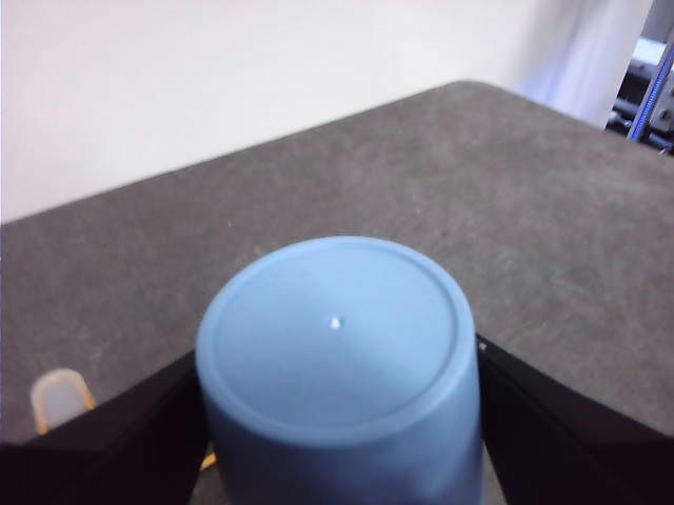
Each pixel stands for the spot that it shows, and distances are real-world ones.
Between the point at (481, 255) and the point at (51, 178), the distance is 17.8 inches.
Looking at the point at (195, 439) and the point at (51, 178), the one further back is the point at (51, 178).
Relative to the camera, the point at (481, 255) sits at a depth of 18.7 inches.
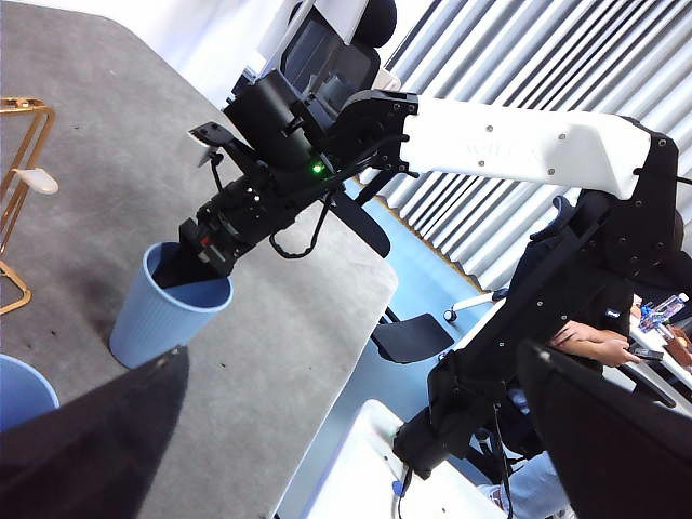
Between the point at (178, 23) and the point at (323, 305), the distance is 32.7 inches.
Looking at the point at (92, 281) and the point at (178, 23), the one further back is the point at (178, 23).
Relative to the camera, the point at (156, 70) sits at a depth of 36.4 inches.
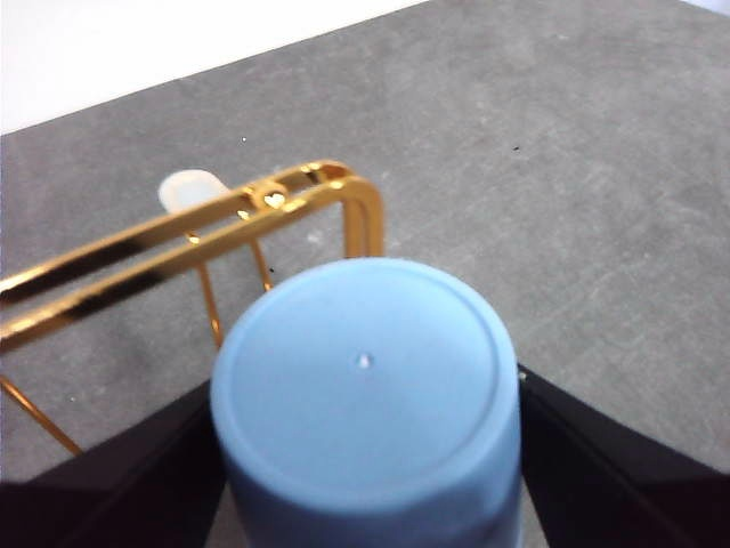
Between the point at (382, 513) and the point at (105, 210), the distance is 14.5 inches.
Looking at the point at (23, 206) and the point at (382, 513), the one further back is the point at (23, 206).
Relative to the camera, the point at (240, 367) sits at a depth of 3.8 inches.
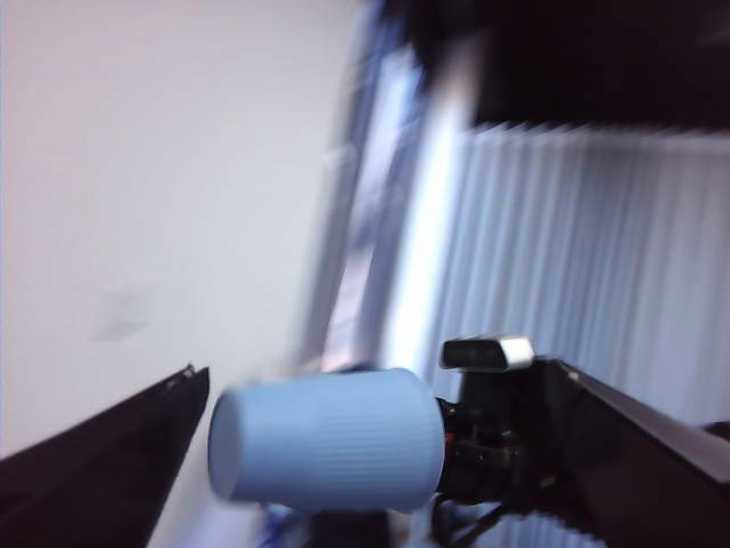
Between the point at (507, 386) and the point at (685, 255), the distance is 90.6 inches.
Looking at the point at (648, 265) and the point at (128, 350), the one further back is the point at (648, 265).
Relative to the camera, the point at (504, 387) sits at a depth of 14.4 inches.
